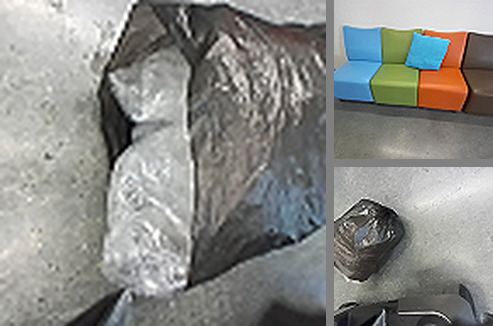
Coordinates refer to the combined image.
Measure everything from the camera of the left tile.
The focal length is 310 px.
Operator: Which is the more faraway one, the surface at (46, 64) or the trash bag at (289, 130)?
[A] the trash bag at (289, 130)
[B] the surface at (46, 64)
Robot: B
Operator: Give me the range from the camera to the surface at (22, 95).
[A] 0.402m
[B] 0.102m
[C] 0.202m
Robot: A
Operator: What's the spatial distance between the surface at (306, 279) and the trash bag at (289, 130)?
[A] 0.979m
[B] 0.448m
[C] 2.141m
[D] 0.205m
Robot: B
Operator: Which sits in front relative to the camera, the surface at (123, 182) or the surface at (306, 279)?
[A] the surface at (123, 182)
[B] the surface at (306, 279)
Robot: A
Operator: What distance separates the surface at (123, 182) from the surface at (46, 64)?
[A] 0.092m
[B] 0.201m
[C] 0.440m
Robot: B
